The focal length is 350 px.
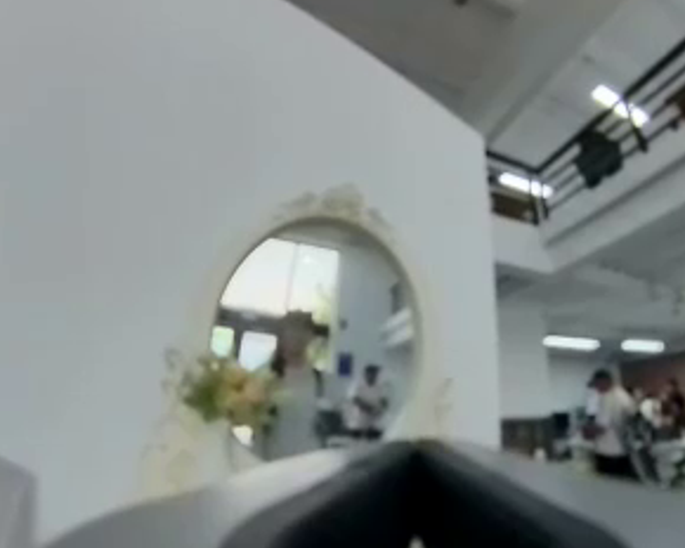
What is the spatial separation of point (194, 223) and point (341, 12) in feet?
15.826

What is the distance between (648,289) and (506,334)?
187.1 cm

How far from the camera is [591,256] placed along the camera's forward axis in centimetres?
252.8

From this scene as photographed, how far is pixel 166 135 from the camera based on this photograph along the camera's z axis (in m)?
0.821

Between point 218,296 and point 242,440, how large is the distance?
0.935 ft

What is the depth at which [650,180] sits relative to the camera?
1.871 m

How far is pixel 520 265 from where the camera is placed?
2.798m

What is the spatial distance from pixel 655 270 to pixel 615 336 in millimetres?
2462

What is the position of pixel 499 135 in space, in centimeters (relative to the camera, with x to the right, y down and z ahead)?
(221.8, -202.3, 457.8)

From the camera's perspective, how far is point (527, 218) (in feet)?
10.711

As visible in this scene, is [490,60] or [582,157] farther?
[490,60]

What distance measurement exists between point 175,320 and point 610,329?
657.1 cm

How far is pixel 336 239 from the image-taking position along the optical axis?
0.859m

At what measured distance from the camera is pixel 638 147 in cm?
215.6

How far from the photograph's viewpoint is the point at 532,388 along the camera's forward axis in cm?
387.7

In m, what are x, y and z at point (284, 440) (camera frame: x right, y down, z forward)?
(-0.126, 0.342, 0.704)

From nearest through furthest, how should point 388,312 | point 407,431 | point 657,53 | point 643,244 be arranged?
point 407,431 < point 388,312 < point 643,244 < point 657,53

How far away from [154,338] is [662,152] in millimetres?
2906

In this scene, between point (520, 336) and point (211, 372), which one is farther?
point (520, 336)

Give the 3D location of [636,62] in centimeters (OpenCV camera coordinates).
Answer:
(417.4, -316.9, 361.0)

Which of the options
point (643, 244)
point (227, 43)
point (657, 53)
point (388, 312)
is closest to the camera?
point (388, 312)

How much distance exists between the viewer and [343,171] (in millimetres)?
912
